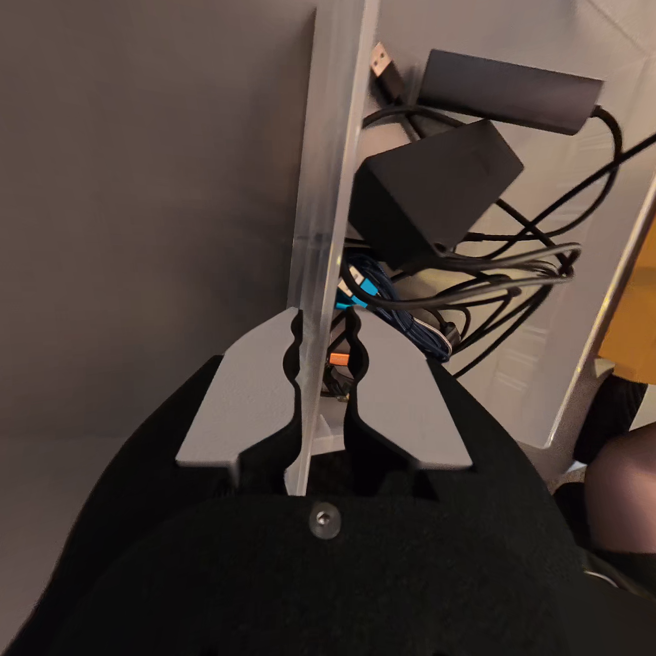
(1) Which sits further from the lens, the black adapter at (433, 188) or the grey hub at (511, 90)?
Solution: The grey hub is further.
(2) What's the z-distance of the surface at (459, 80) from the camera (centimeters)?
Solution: Approximately 18.0 cm.
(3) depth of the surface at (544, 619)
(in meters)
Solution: Somewhere near 0.039 m.
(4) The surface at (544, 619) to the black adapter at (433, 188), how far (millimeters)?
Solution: About 127 mm, straight-line.
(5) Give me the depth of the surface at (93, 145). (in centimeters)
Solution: Maybe 14.4 cm.
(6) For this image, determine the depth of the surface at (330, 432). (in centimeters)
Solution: That's 20.9 cm.
